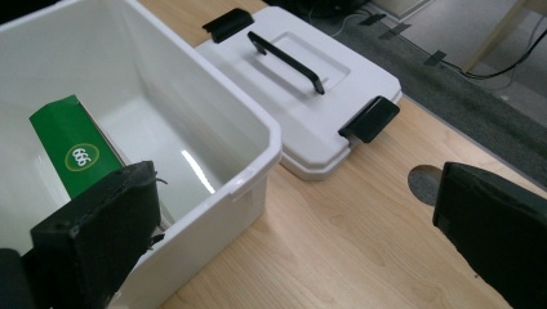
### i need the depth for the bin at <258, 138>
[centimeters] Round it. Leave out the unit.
20

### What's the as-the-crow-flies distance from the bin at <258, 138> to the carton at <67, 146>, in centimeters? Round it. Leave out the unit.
11

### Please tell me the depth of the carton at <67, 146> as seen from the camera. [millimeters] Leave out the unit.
162

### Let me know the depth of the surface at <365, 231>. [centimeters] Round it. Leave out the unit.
27

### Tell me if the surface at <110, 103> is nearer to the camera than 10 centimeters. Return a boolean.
False

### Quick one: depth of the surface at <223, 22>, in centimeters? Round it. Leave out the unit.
37

